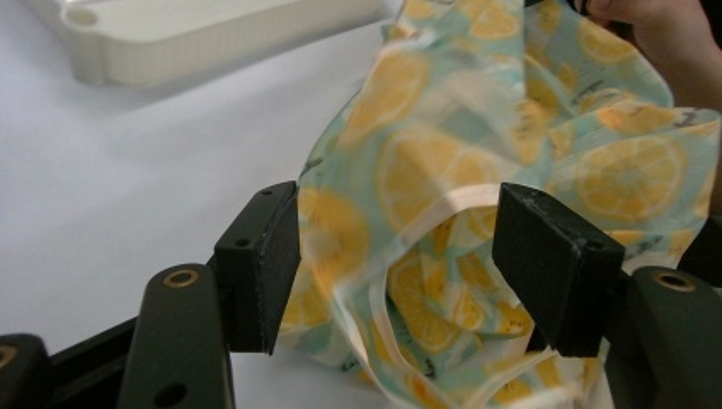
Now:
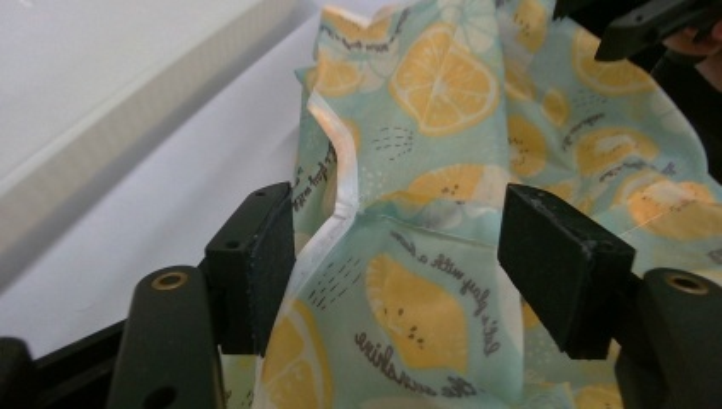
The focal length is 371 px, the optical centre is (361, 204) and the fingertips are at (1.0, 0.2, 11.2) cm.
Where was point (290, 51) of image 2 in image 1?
[367, 32]
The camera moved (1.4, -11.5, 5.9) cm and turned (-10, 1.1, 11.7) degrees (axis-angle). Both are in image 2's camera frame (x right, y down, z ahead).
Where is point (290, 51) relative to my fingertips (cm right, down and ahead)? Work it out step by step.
Match in image 1: (367, 32)
Lens distortion: small
Without the rotation = (367, 32) rotated by (10, -1.1, -11.7) degrees = (314, -51)
Disparity in y = -51 - 51 = -102 px
Pixels from centre = -51 - 204 = -255 px
Depth = (focal length · move down - pixels from centre · move ahead) / disparity = (371 · (-11.5) - (-255) · 5.9) / (-102) = (-4266.5 - (-1504.5)) / (-102) = -2762 / (-102) = 27.1 cm
Right of the camera = (x - centre x) · depth / focal length = (290 - 361) · 27.1 / 371 = -5.2 cm
Down from the camera = (y - centre y) · depth / focal length = (51 - 204) · 27.1 / 371 = -11.2 cm
From the fingertips = (right, down, depth) - fingertips = (-5.2, -11.2, 27.1) - (1.0, 0.2, 11.2) = (-6.2, -11.4, 15.9) cm
Between the fingers? no
